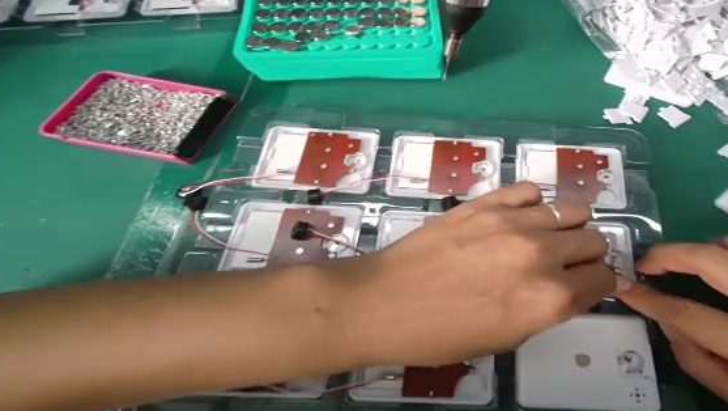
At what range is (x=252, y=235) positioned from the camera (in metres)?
0.270

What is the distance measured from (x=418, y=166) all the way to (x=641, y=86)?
19.0cm

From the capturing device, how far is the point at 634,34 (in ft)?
0.771

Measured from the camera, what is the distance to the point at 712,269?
177 millimetres

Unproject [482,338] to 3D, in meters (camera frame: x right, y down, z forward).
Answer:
(0.046, 0.065, 0.175)

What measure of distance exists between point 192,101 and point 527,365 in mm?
290

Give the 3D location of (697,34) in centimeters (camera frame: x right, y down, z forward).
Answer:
(23.6, -15.6, 22.5)

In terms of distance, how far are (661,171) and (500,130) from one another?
11.6 centimetres

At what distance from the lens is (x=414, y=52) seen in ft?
0.831

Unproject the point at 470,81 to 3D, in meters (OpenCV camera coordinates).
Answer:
(0.076, -0.120, 0.284)

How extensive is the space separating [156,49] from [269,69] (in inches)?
4.45

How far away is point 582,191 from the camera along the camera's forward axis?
24.5 cm

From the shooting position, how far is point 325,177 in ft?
0.889

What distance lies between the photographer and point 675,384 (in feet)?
0.708

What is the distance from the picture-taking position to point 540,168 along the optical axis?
254mm

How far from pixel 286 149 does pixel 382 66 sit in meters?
0.094

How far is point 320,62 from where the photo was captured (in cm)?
26.5
